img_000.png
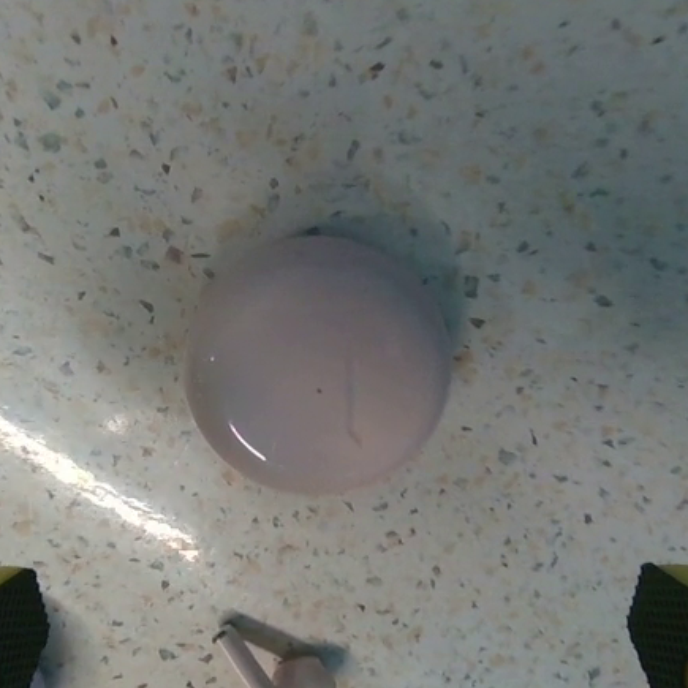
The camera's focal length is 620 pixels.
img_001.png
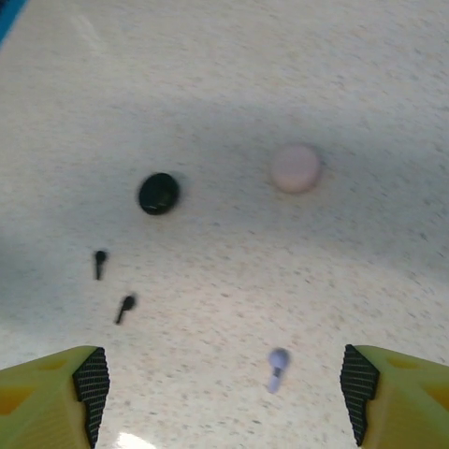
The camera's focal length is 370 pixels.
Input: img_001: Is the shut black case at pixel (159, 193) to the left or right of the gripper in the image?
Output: left
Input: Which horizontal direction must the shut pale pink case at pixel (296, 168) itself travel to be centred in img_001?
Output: left
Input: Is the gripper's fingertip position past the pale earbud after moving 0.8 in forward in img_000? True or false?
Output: false
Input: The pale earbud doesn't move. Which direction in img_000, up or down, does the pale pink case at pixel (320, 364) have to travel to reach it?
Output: down
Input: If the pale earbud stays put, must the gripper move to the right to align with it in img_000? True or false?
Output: false
